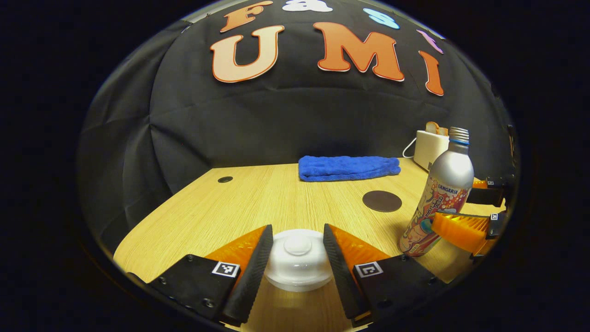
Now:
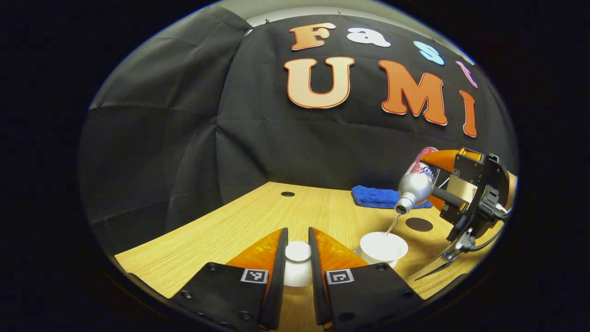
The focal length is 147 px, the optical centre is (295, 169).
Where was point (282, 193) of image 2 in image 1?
[219, 180]
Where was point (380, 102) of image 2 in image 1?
[316, 61]
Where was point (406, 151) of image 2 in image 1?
[357, 111]
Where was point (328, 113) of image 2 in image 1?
[257, 83]
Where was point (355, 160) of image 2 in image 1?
[294, 130]
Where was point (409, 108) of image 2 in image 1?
[352, 64]
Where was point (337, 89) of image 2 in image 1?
[263, 57]
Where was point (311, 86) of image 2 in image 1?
[236, 60]
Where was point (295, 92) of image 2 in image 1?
[220, 69]
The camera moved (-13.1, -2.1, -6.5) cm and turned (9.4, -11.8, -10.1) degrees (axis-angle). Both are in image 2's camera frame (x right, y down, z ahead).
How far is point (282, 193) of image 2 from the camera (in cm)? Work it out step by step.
In image 1: (219, 180)
Lens distortion: too large to triangulate
Depth by eye ~ 58.6 cm
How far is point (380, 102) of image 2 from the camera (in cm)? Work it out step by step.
In image 1: (316, 61)
Lens distortion: too large to triangulate
Depth by eye ~ 48.7 cm
